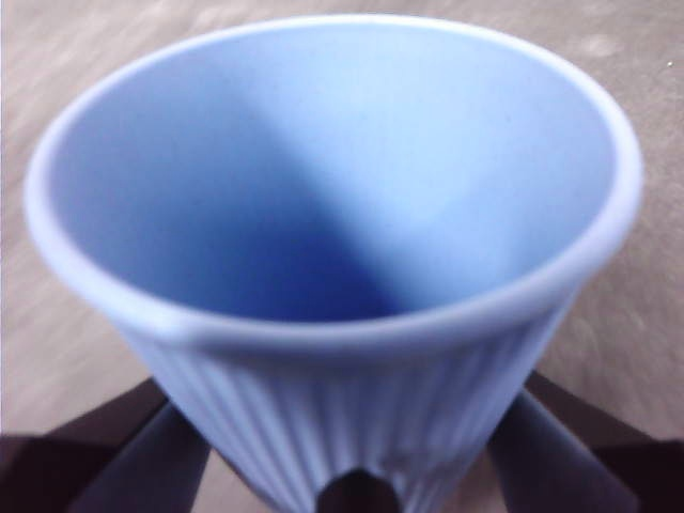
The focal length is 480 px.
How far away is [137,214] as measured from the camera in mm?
89

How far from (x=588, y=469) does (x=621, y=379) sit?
0.235 ft

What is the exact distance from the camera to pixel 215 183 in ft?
0.347

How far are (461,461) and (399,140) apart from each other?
68 millimetres

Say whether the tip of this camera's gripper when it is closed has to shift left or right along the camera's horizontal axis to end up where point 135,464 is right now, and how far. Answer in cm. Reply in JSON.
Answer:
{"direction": "left", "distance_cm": 4.2}

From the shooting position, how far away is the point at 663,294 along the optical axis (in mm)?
167

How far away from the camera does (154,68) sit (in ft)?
0.296

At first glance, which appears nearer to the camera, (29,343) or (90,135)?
(90,135)

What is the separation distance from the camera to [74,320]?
210 mm

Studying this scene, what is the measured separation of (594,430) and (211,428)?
0.238 feet

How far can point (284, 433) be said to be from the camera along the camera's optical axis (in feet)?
0.214

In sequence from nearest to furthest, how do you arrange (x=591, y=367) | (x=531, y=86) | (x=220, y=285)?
(x=531, y=86)
(x=220, y=285)
(x=591, y=367)

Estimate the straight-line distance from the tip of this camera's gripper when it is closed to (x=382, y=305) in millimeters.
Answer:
15

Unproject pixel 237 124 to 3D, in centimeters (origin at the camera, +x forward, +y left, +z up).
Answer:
(10.4, 2.4, 2.8)

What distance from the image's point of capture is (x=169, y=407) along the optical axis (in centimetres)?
10.4

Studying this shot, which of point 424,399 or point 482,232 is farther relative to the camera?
point 482,232

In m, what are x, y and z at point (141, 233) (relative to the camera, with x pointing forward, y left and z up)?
(0.090, 0.039, 0.004)

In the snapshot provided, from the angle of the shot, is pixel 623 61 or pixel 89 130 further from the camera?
pixel 623 61

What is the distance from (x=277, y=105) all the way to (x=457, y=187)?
44 millimetres

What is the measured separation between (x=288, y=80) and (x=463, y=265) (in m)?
0.057

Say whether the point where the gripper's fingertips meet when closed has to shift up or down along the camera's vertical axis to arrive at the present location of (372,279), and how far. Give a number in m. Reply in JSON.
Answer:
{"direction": "up", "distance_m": 0.019}

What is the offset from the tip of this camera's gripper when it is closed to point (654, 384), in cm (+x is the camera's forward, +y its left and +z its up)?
(1.8, -9.6, -1.5)

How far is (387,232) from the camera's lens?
12.4 cm

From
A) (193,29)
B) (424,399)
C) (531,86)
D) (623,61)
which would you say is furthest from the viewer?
(193,29)

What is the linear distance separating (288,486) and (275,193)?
0.211 ft

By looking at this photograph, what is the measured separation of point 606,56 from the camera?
0.242 meters

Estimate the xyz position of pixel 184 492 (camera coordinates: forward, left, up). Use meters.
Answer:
(0.107, 0.037, -0.052)
